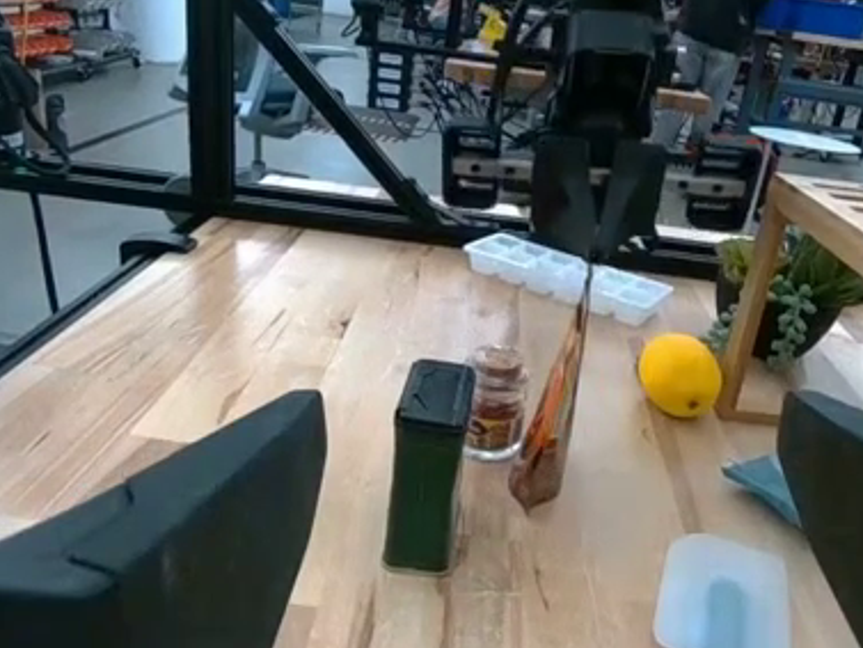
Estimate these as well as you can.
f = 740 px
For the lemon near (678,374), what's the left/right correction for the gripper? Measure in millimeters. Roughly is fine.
114 millimeters to the right
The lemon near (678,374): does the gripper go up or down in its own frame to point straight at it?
Down
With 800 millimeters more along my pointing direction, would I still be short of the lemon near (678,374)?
No
